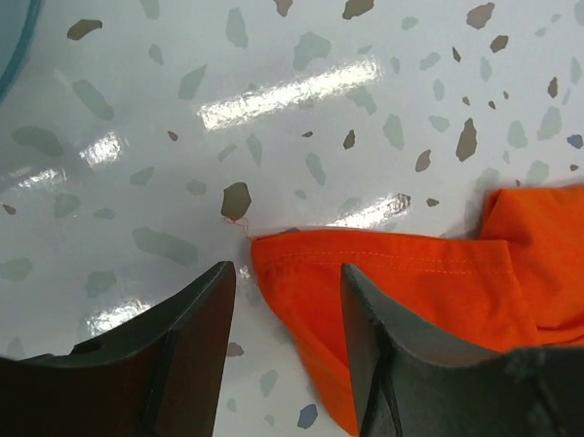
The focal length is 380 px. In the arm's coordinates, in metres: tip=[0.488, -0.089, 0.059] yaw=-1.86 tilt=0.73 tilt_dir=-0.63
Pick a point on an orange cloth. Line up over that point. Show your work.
Orange cloth: pixel (531, 283)
Where the gripper would land: (264, 241)
Gap right in the picture: about 0.149 m
Gap up in the picture: about -0.030 m
Picture right, in the arm's axes = (cos(yaw), sin(yaw)) = (cos(-1.86), sin(-1.86)) = (-0.285, -0.958)
Picture up, in the arm's axes = (-sin(yaw), cos(yaw)) = (0.958, -0.285)
Move = gap right * picture right + gap up * picture up = 0.149 * (-0.285, -0.958) + (-0.030) * (0.958, -0.285) = (-0.071, -0.134) m
Goal = tip + move = (0.488, -0.089) + (-0.071, -0.134) = (0.417, -0.223) m
Distance to move = sqrt((-0.071)^2 + (-0.134)^2) = 0.152 m
Lined up to begin with (within 0.02 m)? 0.152 >= 0.02, so no
